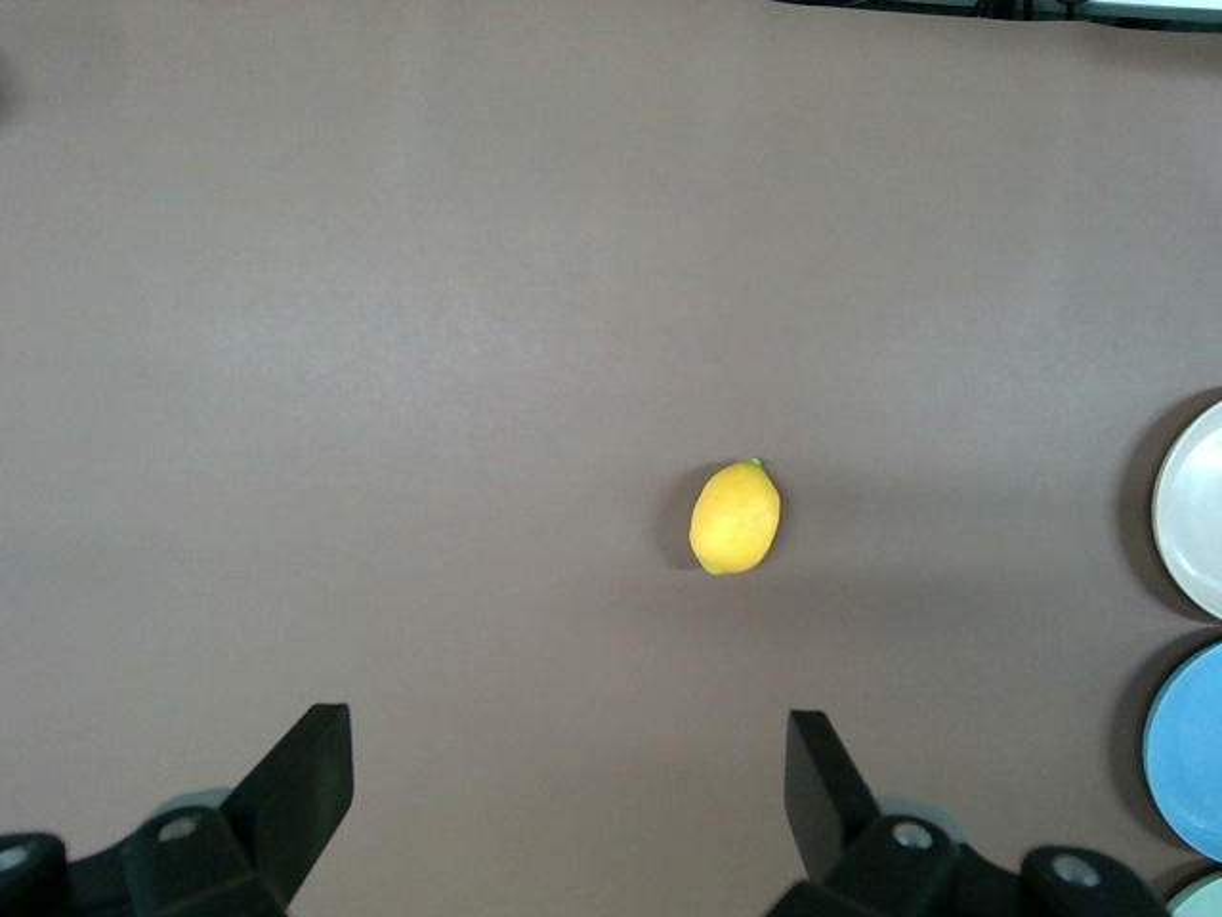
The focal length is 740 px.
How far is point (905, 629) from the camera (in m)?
0.610
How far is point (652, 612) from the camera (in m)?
0.606
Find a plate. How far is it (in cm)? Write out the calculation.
Position in the image: (1180, 749)
Edges: (1182, 665), (1182, 839)
Apparent size = 839 - 665 = 174 px
Actual size: about 14.6 cm
Depth = focal length * actual size / apparent size = 740 * 14.6 / 174 = 62.1 cm
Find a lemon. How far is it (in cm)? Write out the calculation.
Position in the image: (736, 516)
Edges: (689, 542), (780, 497)
Apparent size = sqrt((780 - 689)^2 + (542 - 497)^2) = 102 px
Actual size: about 7.6 cm
Depth = focal length * actual size / apparent size = 740 * 7.6 / 102 = 55.1 cm
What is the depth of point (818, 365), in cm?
59.4
